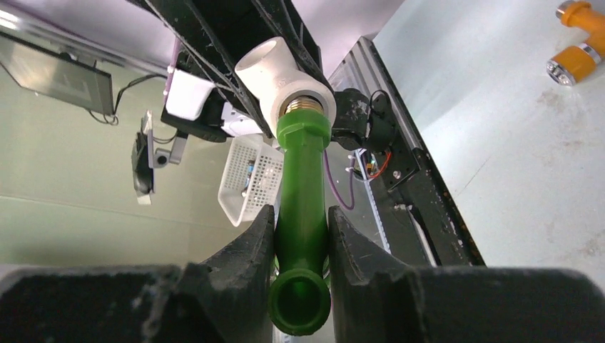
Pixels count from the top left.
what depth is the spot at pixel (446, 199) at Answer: About 18.2 inches
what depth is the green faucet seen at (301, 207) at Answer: About 4.8 inches
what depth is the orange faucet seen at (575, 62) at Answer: About 12.7 inches
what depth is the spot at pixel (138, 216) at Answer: About 60.5 inches
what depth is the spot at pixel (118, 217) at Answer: About 59.3 inches
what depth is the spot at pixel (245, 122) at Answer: About 21.4 inches
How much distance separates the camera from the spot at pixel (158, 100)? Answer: About 32.5 inches
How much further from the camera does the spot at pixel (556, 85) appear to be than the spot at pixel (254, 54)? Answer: About 7.1 inches
